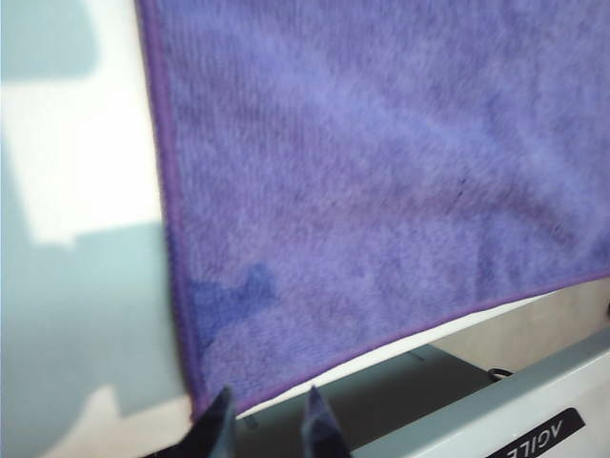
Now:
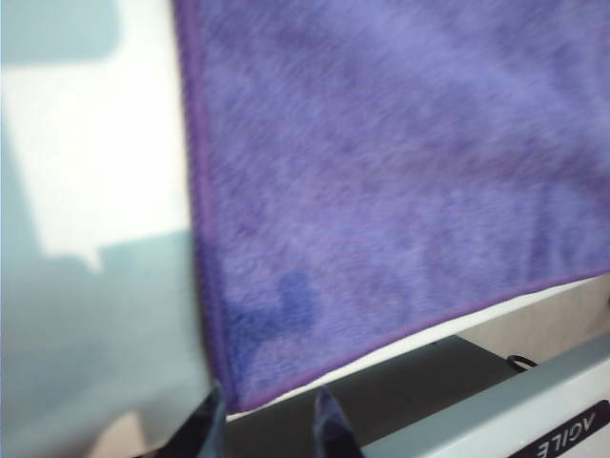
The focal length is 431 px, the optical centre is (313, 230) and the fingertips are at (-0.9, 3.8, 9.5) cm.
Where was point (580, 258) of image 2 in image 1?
[528, 277]
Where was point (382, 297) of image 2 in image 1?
[339, 319]
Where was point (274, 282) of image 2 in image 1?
[240, 311]
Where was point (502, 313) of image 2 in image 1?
[457, 329]
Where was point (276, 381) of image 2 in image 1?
[245, 395]
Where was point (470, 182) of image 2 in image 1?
[414, 217]
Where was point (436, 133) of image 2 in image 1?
[375, 180]
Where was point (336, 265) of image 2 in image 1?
[296, 293]
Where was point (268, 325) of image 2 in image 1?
[235, 347]
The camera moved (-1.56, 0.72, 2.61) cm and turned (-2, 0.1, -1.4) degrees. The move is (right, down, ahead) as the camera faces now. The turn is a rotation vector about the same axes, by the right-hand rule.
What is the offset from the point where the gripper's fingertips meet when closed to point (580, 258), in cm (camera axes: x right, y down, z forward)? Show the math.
Same point in image 1: (528, 277)
Lens distortion: small
Corrected for the turn = (528, 277) rotated by (2, -0.1, 1.4) degrees = (525, 267)
Parallax in x = 525 - 580 = -55 px
Pixels from centre = 525 - 313 = 212 px
Depth = (focal length × move right - pixels from centre × move ahead) / parallax = (431 × (-1.56) - 212 × 2.61) / (-55) = (-672.36 - 553.32) / (-55) = -1225.68 / (-55) = 22.3 cm
Right of the camera = (x - centre x) × depth / focal length = (580 - 313) × 22.3 / 431 = 13.8 cm
Down from the camera = (y - centre y) × depth / focal length = (258 - 230) × 22.3 / 431 = 1.4 cm
Offset = (right, down, depth) - fingertips = (13.8, 1.4, 22.3) - (-0.9, 3.8, 9.5) = (14.7, -2.4, 12.8) cm
If I closed now, would that point be between the fingertips? no
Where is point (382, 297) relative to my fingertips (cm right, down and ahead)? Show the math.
Same point in image 1: (339, 319)
Lens distortion: small
Corrected for the turn = (339, 319) rotated by (2, -0.1, 1.4) degrees = (336, 304)
Parallax in x = 336 - 382 = -46 px
Pixels from centre = 336 - 313 = 23 px
Depth = (focal length × move right - pixels from centre × move ahead) / parallax = (431 × (-1.56) - 23 × 2.61) / (-46) = (-672.36 - 60.03) / (-46) = -732.39 / (-46) = 15.9 cm
Right of the camera = (x - centre x) × depth / focal length = (382 - 313) × 15.9 / 431 = 2.5 cm
Down from the camera = (y - centre y) × depth / focal length = (297 - 230) × 15.9 / 431 = 2.5 cm
Offset = (right, down, depth) - fingertips = (2.5, 2.5, 15.9) - (-0.9, 3.8, 9.5) = (3.4, -1.3, 6.4) cm
If I closed now, would that point be between the fingertips? no
